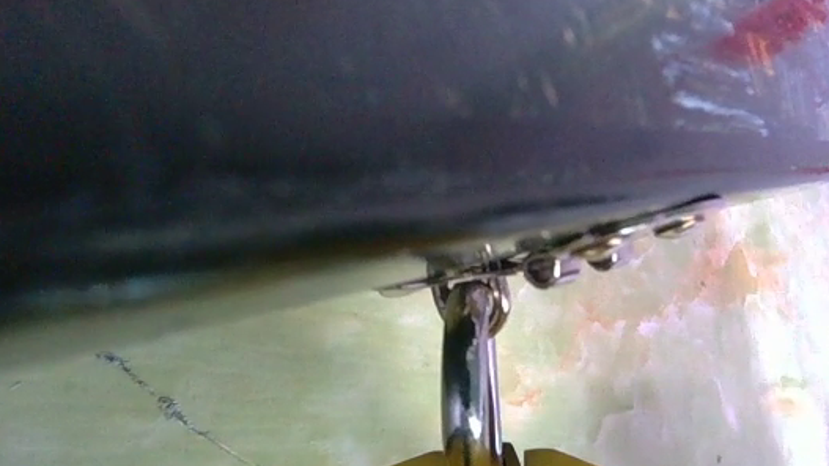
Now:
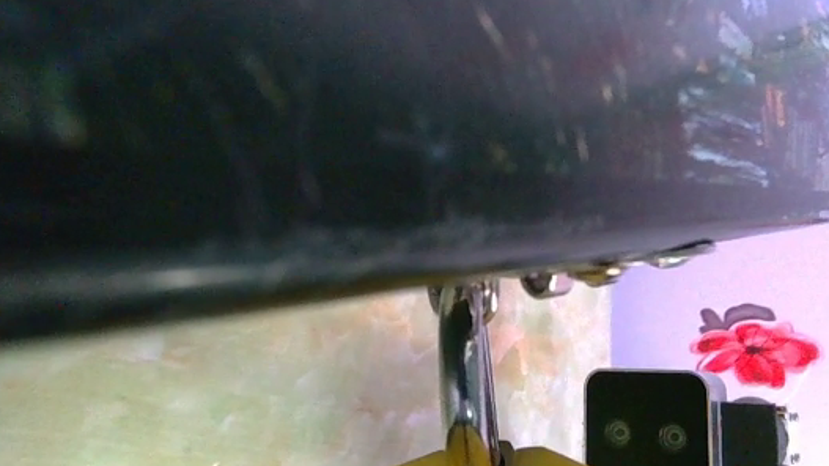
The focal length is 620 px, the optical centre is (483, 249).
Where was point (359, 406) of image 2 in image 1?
[586, 316]
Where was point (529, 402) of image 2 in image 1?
[766, 306]
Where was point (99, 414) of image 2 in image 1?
[338, 331]
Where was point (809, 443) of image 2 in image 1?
out of view
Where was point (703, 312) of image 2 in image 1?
out of view
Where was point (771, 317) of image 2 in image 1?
out of view
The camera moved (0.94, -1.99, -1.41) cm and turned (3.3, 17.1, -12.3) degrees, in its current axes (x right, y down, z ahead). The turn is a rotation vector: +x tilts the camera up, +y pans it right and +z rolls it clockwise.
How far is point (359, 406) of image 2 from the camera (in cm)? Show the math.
In image 1: (586, 316)
Lens distortion: small
Corrected for the turn = (586, 316) rotated by (-3.3, -17.1, 12.3) degrees = (380, 353)
Parallax in y = 353 - 406 = -53 px
Pixels from centre = 353 - 249 = 104 px
Depth = (focal length × move down - pixels from centre × move ahead) / parallax = (620 × (-1.99) - 104 × (-1.41)) / (-53) = (-1233.8 - (-146.64)) / (-53) = -1087.16 / (-53) = 20.5 cm
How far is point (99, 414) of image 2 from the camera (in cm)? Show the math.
In image 1: (338, 331)
Lens distortion: small
Corrected for the turn = (338, 331) rotated by (-3.3, -17.1, 12.3) degrees = (99, 322)
Parallax in y = 322 - 414 = -92 px
Pixels from centre = 322 - 249 = 73 px
Depth = (focal length × move down - pixels from centre × move ahead) / parallax = (620 × (-1.99) - 73 × (-1.41)) / (-92) = (-1233.8 - (-102.93)) / (-92) = -1130.87 / (-92) = 12.3 cm
